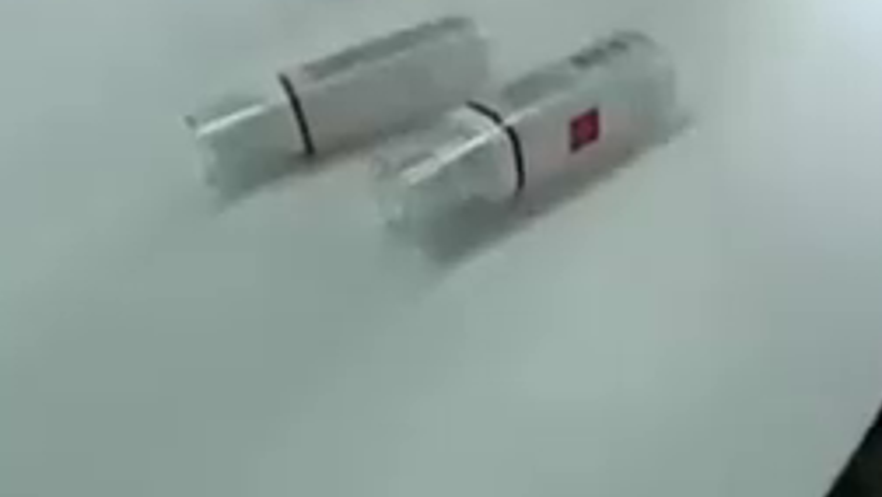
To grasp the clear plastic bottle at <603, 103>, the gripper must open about 3.6cm.
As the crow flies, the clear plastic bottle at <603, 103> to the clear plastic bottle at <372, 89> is 8.7cm.
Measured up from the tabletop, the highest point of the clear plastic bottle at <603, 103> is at 3.1cm.
